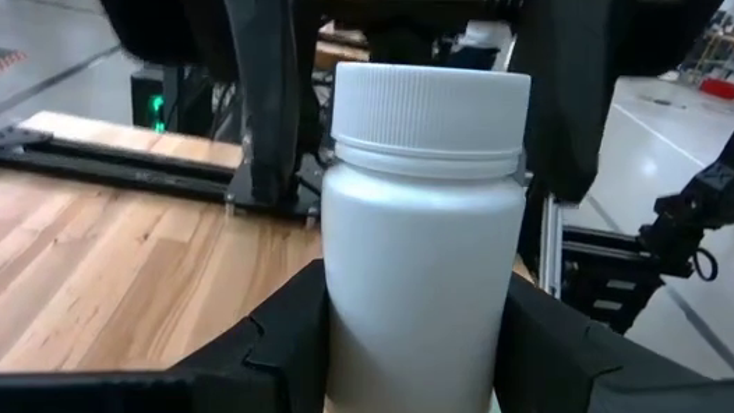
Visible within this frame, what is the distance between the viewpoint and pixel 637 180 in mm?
3186

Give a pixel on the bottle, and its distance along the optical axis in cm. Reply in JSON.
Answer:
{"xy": [412, 329], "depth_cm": 7.9}

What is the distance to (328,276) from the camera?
8.7 centimetres

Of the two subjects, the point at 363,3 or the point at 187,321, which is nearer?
the point at 363,3

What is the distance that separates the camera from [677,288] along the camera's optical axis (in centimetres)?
248.9

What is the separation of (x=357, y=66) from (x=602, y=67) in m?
0.055

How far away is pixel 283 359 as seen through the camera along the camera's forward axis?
63 millimetres

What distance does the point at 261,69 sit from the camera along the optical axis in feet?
0.307

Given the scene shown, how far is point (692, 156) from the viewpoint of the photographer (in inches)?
152.58

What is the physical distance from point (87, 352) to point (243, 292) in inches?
5.96

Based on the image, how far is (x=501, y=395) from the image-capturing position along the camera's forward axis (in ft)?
0.298

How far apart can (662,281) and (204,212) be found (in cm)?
70.0

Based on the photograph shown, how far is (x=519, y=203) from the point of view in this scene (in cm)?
7.9

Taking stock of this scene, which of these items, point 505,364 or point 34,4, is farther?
point 34,4

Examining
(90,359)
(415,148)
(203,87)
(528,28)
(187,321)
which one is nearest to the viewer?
(415,148)

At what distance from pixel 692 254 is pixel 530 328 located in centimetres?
78.8

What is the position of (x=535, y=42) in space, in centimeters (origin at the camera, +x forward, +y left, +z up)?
(10.5, -3.9, 3.8)

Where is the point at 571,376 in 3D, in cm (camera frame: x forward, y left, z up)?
(6.6, -3.0, -2.5)
